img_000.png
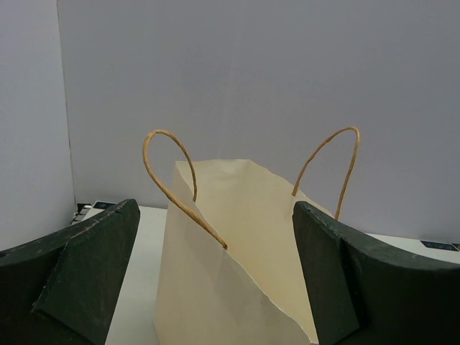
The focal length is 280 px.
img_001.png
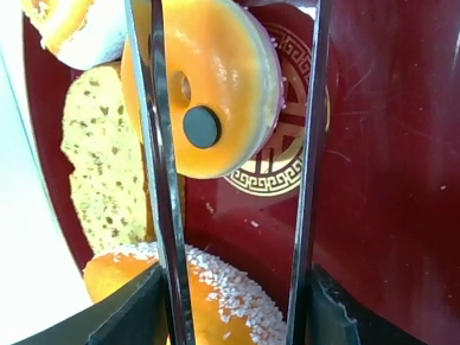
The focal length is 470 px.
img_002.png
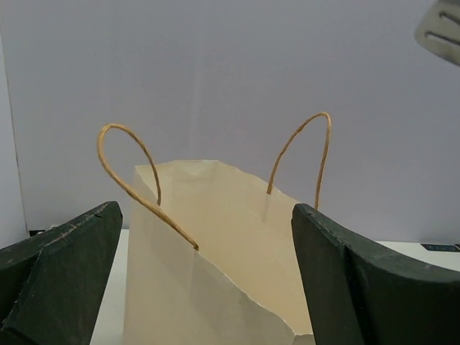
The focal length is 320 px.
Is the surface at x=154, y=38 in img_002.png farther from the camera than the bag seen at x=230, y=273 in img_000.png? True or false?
true
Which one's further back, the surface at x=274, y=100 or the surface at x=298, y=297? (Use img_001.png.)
the surface at x=274, y=100
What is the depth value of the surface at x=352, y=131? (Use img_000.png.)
0.714m
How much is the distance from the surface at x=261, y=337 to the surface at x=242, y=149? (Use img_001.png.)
0.070m
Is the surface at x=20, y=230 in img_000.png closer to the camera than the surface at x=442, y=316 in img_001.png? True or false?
false
